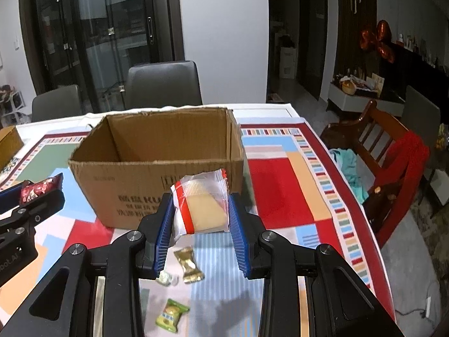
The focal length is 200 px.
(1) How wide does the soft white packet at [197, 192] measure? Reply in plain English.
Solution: Maybe 31 mm.
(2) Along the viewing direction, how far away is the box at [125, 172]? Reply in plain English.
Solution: It's 221 mm away.
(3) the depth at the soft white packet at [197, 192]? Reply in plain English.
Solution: I'd say 112 mm.
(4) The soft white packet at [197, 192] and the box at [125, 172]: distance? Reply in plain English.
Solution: Roughly 139 mm in a straight line.
